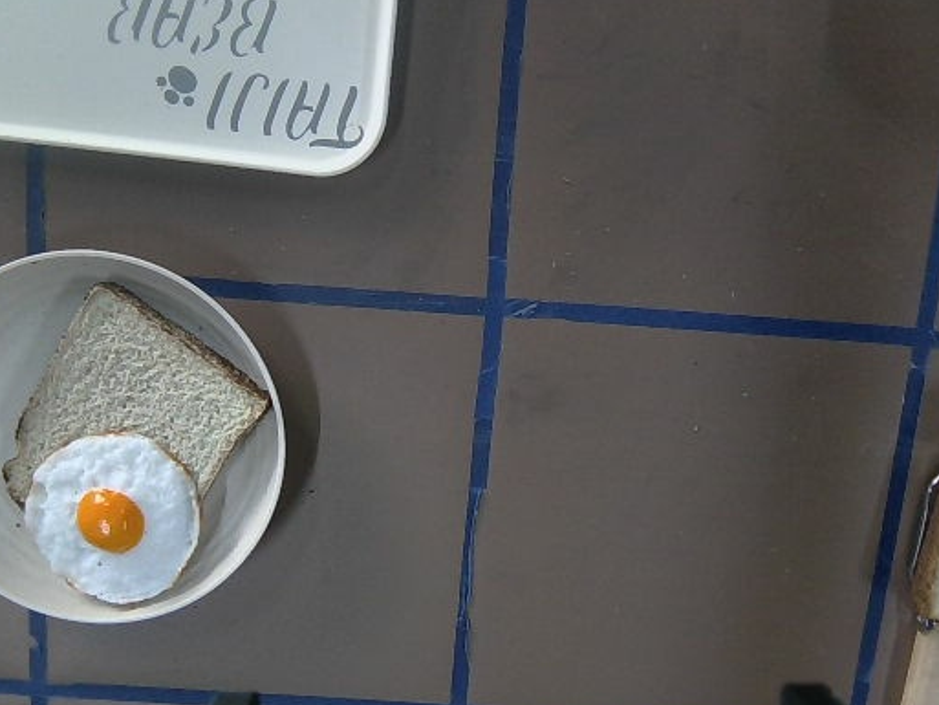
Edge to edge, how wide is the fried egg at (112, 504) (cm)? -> 9.1 centimeters
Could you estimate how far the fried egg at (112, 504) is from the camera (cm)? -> 44.3 centimeters
